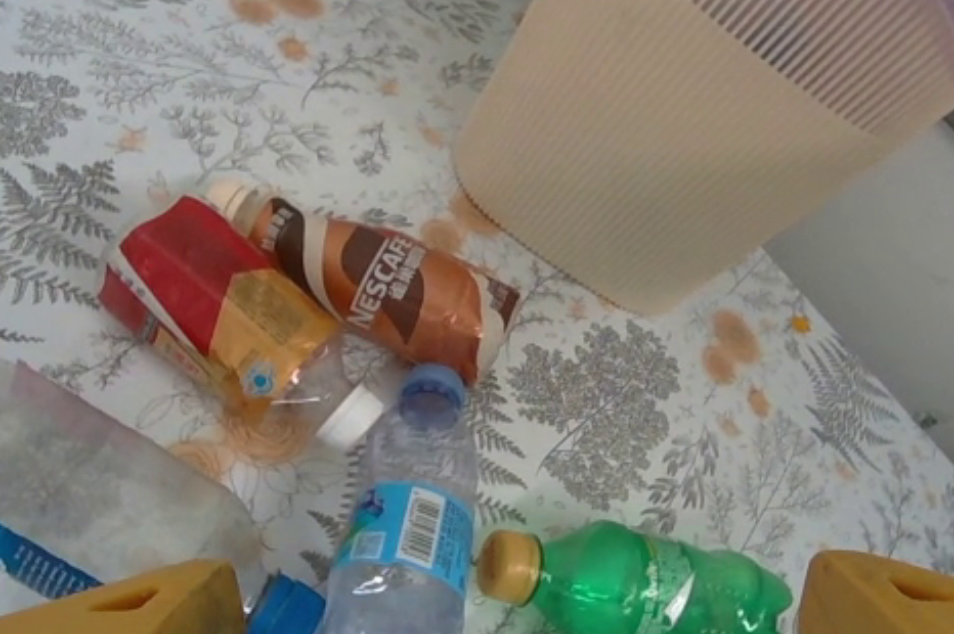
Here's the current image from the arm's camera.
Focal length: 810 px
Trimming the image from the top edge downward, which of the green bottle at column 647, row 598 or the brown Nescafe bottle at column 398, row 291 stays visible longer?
the green bottle
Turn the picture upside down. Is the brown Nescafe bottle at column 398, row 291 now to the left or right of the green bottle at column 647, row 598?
right
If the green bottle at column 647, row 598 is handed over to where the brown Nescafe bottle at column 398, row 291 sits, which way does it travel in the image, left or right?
left
